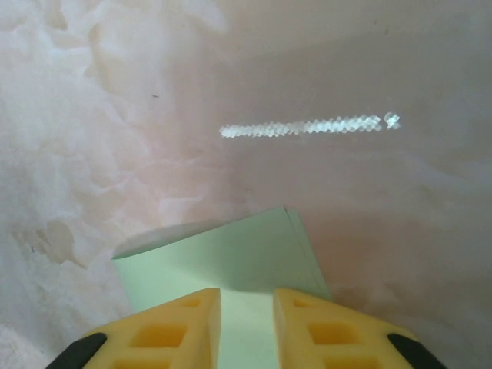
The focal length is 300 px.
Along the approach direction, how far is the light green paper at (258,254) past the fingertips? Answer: about 0.7 cm
